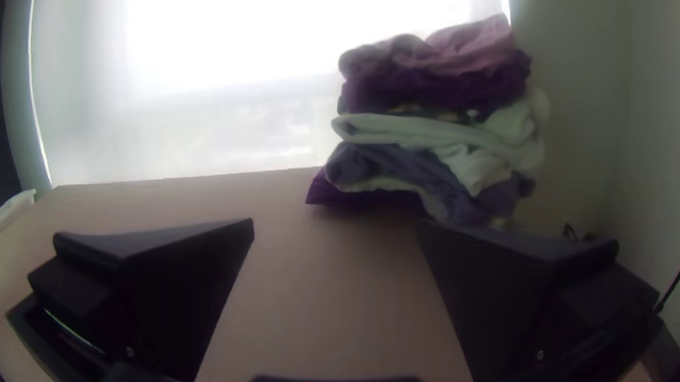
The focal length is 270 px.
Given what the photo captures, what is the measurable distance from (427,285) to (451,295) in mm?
193

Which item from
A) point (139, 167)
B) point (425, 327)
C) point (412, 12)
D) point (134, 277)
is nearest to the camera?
point (134, 277)

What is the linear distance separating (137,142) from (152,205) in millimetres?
381

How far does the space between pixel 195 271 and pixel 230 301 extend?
219mm

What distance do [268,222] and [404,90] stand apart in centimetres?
26.2

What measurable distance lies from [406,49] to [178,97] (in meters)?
0.626

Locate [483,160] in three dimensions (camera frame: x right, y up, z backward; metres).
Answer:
(0.144, 0.027, -0.241)

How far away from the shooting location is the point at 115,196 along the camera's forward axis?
0.470m

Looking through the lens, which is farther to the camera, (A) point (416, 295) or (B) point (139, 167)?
(B) point (139, 167)

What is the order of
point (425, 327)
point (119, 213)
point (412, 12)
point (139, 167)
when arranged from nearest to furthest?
point (425, 327) → point (119, 213) → point (412, 12) → point (139, 167)

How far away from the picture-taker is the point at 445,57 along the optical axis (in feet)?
0.848

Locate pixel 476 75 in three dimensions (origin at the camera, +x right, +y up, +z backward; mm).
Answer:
(144, 116, -234)

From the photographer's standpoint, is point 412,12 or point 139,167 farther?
point 139,167

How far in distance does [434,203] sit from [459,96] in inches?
5.21

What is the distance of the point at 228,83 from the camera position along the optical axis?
0.614m

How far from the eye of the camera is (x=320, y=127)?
68.5cm

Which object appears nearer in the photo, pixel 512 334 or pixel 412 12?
pixel 512 334

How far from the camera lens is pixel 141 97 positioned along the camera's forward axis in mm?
593

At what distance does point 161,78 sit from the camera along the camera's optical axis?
579 millimetres

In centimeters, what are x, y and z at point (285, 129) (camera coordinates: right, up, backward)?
(-14.5, 15.9, -68.0)

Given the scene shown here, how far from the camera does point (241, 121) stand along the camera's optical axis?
25.95 inches

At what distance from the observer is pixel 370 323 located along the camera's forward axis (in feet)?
0.729

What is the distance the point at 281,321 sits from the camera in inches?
8.97
